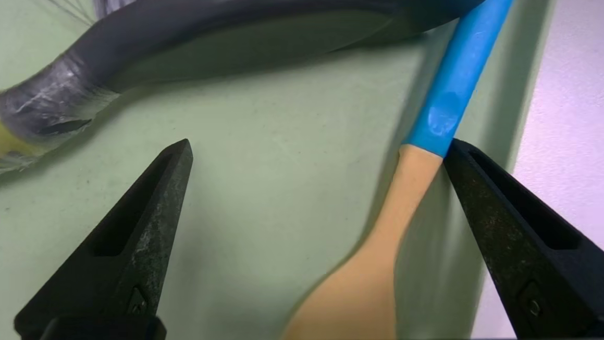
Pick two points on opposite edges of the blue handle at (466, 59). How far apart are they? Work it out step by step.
True size ≈ 1.4 cm
Edges: (446, 50), (483, 67)
Size in the image = √((483 − 446)² + (67 − 50)²) = 41 px
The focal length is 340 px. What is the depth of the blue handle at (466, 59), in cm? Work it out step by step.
Depth = focal length × true size / size in the image = 340 × 1.4 / 41 = 11.6 cm
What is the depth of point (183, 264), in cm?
13.1
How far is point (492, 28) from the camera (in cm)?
11.6
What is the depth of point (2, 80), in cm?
13.6
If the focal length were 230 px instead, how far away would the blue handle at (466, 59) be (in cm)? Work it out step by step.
Depth = focal length × true size / size in the image = 230 × 1.4 / 41 = 7.9 cm
